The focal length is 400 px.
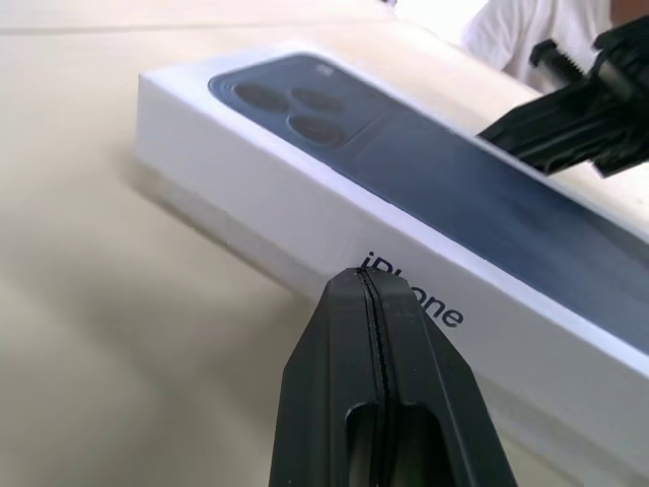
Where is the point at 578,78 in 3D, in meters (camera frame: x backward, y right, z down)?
(-0.184, 0.119, -0.078)

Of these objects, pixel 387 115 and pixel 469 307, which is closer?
pixel 469 307

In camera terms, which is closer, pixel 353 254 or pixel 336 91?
pixel 353 254

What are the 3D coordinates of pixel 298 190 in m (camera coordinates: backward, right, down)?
(-0.097, -0.006, -0.013)

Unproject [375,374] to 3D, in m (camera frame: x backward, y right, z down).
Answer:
(-0.061, 0.008, 0.020)

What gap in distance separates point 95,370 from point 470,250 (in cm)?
8.8

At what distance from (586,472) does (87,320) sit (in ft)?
0.44

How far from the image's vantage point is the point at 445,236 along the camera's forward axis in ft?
0.30

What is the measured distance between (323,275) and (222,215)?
1.47 inches

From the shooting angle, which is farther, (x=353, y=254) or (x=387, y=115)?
(x=387, y=115)

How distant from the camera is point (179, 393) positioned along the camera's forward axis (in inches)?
3.56

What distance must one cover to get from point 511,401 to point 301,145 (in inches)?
3.36

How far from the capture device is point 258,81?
12.2cm

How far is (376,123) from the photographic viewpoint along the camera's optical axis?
0.13 m

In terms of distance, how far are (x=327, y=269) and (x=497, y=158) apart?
8.4 cm

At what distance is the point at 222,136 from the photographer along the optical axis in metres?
0.10

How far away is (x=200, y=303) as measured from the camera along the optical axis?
109 millimetres

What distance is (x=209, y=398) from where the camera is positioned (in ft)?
0.30

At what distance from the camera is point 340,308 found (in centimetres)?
7.4

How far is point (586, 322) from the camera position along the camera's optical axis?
8.8 cm

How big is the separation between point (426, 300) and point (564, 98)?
0.13 meters
